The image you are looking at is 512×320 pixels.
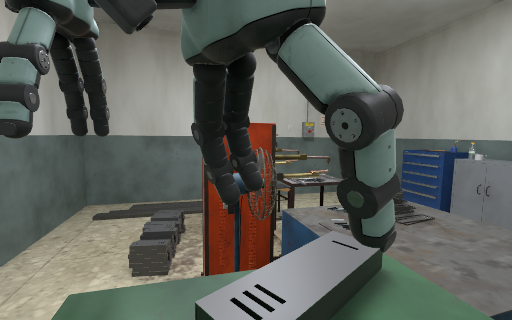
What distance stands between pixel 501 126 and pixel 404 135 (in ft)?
4.848

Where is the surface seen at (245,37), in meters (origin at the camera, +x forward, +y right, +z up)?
(0.135, -0.006, 0.066)

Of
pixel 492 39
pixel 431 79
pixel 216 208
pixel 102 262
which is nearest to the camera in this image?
pixel 216 208

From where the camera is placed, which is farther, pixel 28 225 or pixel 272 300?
pixel 28 225

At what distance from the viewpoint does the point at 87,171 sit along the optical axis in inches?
160.47

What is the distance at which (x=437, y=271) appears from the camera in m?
0.978

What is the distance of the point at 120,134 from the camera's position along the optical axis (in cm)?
415.3

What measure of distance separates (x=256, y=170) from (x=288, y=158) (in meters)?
1.827

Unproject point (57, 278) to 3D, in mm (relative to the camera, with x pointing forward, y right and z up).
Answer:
(2047, -1615, -964)

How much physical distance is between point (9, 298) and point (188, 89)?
344.1cm

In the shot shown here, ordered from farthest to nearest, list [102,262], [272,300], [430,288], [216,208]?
1. [102,262]
2. [216,208]
3. [430,288]
4. [272,300]

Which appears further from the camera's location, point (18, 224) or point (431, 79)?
point (431, 79)

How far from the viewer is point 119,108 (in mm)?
4111

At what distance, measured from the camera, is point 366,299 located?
1.089ft

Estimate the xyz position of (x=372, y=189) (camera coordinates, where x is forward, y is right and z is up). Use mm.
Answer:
(125, 58, -15)

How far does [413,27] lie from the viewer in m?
3.973

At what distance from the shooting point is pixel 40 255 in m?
2.427

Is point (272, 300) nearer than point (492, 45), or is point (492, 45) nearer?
point (272, 300)

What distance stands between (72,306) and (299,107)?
4.909 metres

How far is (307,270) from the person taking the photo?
33.0 cm

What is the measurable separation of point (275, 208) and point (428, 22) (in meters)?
3.649

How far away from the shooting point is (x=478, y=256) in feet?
3.628

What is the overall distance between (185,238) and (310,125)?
319.3 cm
